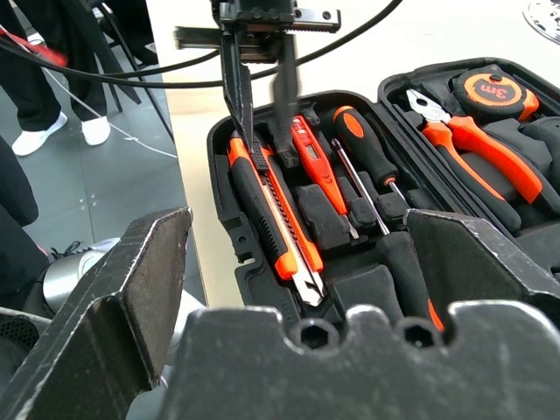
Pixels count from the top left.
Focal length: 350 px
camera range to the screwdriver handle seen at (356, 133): 0.270m.
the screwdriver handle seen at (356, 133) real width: 0.023m.
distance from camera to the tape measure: 0.288m.
